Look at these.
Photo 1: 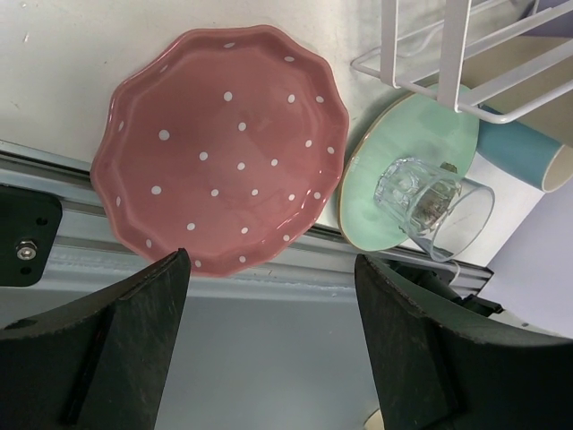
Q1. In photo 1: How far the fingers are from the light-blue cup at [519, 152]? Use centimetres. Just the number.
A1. 34.2

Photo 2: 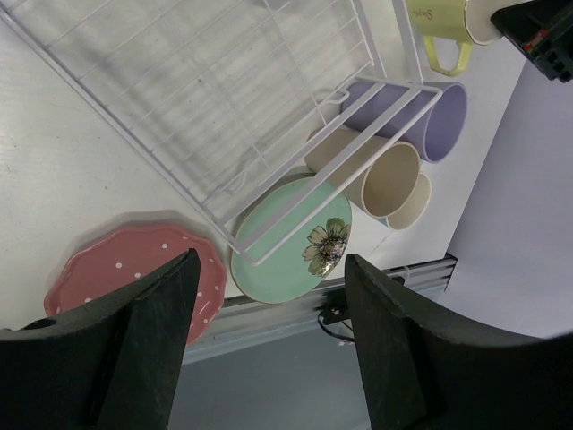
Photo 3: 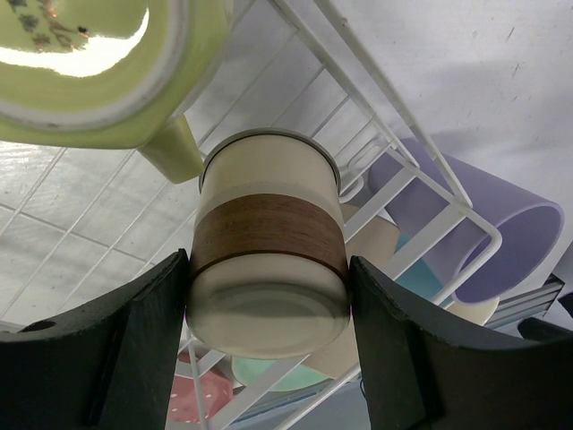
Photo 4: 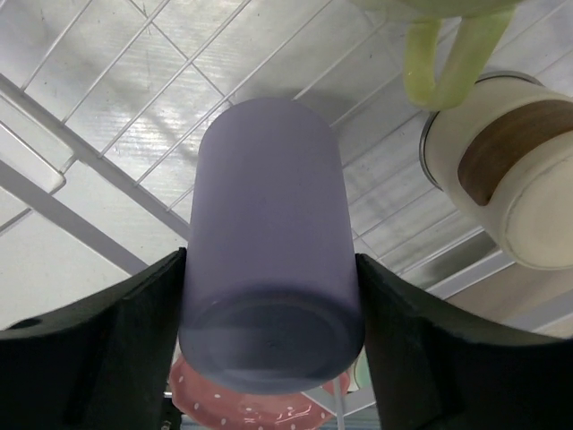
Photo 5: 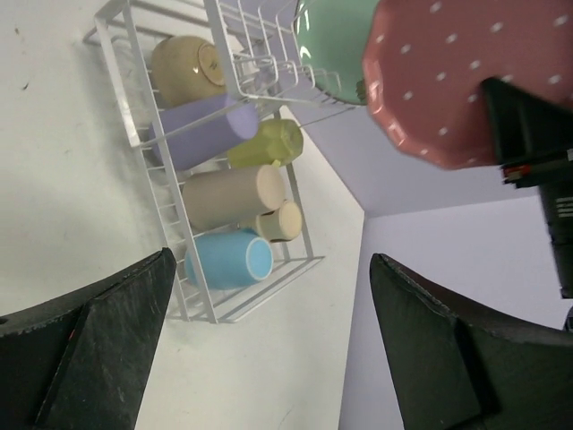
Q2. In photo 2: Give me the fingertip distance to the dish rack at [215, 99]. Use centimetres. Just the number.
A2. 26.9

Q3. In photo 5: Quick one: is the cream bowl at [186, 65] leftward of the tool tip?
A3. yes

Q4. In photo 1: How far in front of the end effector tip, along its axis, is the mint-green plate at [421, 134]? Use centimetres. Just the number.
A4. 22.2

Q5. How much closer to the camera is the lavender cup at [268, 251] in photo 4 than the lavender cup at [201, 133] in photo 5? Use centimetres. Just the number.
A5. 31.6

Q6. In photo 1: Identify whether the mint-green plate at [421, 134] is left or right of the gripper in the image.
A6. right

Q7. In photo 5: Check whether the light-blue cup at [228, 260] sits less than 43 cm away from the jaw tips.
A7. yes

